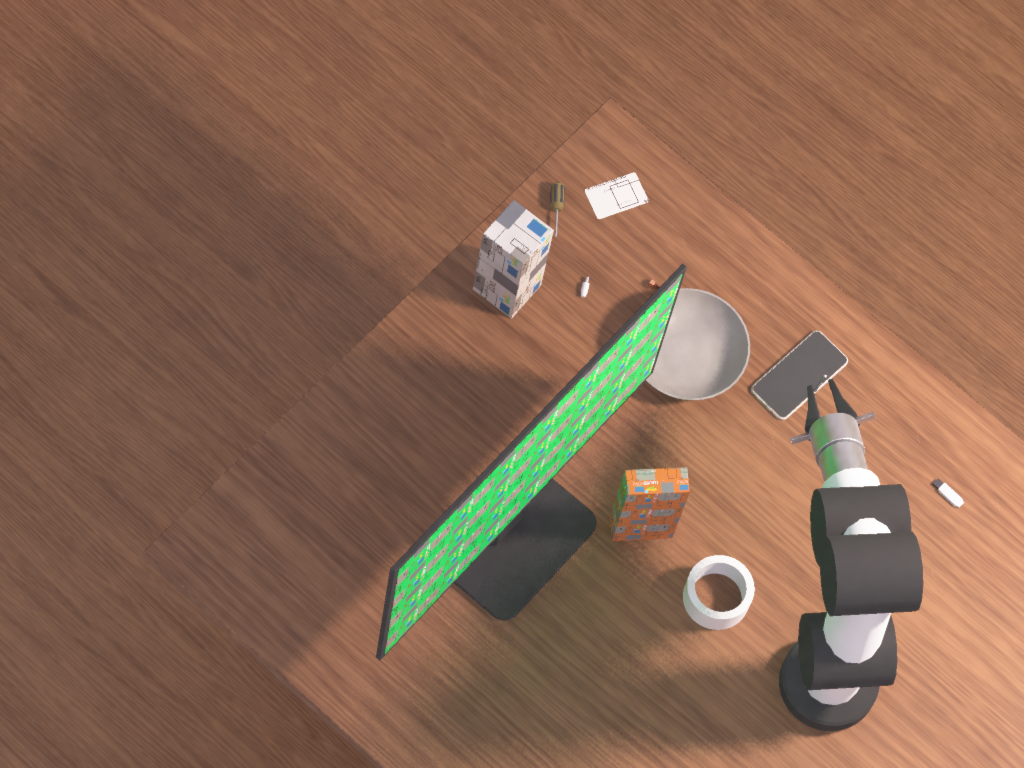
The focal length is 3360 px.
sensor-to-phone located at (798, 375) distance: 5.05 meters
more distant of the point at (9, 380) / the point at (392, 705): the point at (9, 380)
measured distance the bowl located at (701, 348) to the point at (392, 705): 0.73 meters
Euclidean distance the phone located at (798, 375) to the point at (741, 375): 0.10 meters
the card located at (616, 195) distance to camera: 5.15 meters
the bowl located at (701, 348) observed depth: 5.06 meters
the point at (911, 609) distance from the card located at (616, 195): 0.94 meters
